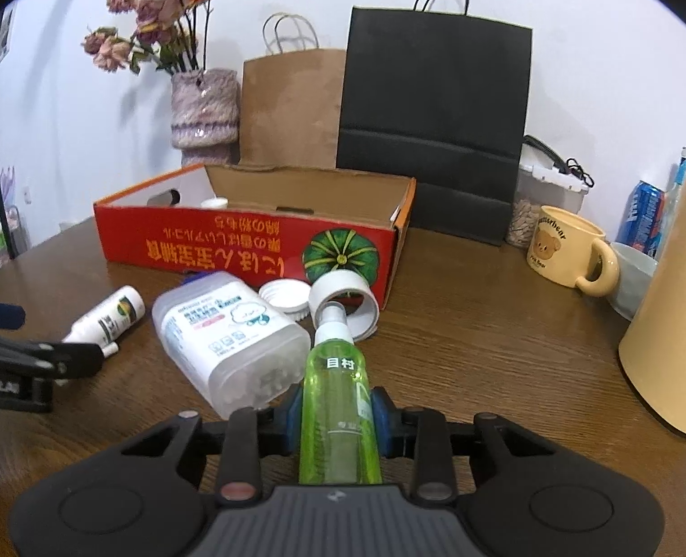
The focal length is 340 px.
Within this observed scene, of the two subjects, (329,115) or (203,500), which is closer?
(203,500)

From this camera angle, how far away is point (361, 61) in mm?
406

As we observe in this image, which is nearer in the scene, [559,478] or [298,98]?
[559,478]

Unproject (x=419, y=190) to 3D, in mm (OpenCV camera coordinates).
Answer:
(107, -127, 457)

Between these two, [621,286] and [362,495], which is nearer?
[362,495]

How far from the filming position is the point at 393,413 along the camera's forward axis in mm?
103

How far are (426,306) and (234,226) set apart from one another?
0.18 m

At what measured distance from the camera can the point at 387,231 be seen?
9.32 inches

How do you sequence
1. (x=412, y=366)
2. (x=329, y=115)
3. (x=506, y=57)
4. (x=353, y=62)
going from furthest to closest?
(x=329, y=115), (x=353, y=62), (x=506, y=57), (x=412, y=366)

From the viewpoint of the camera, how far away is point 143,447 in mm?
65

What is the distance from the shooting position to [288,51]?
20.52 inches

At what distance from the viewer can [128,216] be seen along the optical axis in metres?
0.29

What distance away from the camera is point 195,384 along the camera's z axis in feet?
0.53

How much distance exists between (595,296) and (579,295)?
0.106 feet

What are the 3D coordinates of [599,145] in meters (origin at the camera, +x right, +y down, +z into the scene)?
(0.439, -0.246, 0.418)

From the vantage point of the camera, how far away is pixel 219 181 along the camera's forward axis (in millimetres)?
501

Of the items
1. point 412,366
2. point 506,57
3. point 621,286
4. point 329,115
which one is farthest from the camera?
point 329,115

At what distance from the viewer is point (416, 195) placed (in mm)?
461

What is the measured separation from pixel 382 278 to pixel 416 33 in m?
0.37

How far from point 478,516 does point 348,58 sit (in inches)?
20.19

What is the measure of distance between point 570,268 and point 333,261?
296 millimetres

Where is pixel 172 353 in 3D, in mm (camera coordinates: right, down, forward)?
(-99, 42, 174)

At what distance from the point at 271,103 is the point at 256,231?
0.38 meters
